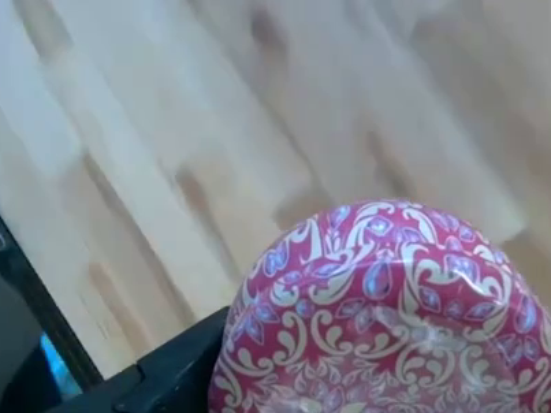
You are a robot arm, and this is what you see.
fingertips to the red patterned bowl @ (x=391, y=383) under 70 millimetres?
Yes.
